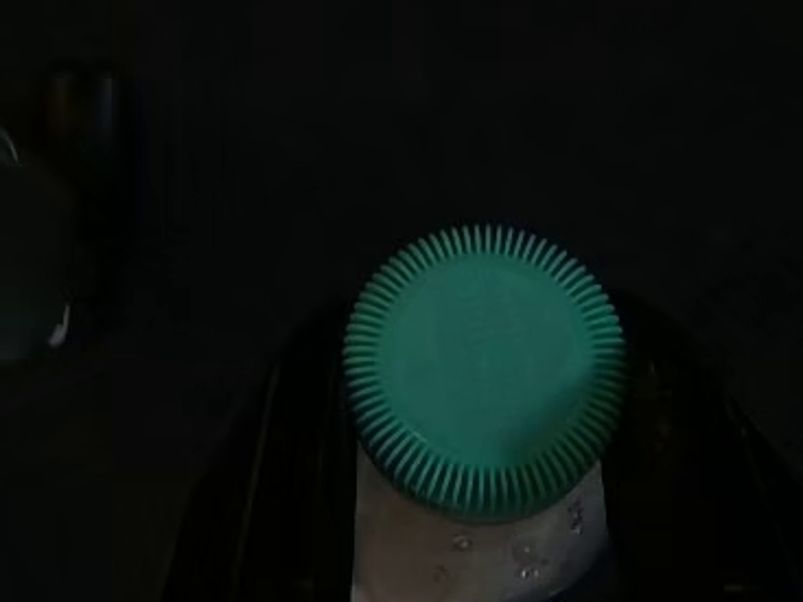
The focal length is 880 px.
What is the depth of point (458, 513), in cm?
8.3
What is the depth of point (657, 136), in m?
0.623
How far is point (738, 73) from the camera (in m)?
0.617
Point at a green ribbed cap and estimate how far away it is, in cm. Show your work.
Pixel: (482, 342)
Edges: (346, 373), (624, 373)
Apparent span = 624 − 346 = 278 px
Actual span ≈ 2.7 cm
Depth = focal length × actual span / apparent span = 880 × 2.7 / 278 = 8.5 cm
